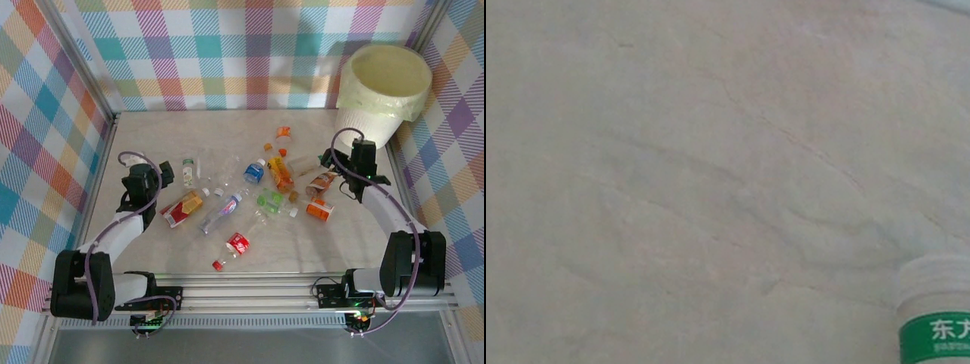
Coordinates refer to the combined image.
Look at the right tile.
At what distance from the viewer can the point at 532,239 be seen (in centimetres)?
25.9

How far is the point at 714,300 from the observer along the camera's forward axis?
260 millimetres

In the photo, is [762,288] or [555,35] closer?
[762,288]

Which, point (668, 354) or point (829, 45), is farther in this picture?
point (829, 45)

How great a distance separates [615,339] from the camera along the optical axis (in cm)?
23.9

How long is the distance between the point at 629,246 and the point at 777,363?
83 millimetres

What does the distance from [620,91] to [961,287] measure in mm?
201

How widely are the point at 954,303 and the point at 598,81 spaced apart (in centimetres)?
21.6

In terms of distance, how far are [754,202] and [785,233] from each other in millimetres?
23

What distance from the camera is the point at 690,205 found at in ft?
0.953

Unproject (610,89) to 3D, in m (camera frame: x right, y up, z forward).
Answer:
(-0.067, 0.053, 0.329)

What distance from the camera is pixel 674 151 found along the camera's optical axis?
310mm

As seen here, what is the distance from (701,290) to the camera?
262 mm

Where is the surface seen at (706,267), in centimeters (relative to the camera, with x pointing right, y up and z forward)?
(-1.0, -4.0, 27.0)

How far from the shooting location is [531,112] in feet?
1.004

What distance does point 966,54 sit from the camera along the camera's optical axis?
0.420 metres

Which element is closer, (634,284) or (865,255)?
(634,284)
